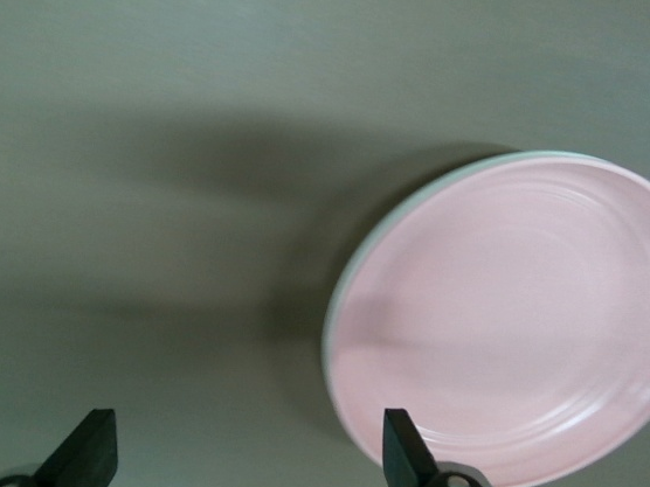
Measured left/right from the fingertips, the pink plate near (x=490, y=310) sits 5 inches to the right.
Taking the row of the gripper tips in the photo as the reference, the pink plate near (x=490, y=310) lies above it.
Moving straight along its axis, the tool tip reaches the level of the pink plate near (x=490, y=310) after 4 inches.
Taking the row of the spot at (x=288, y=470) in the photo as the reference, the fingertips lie above it.
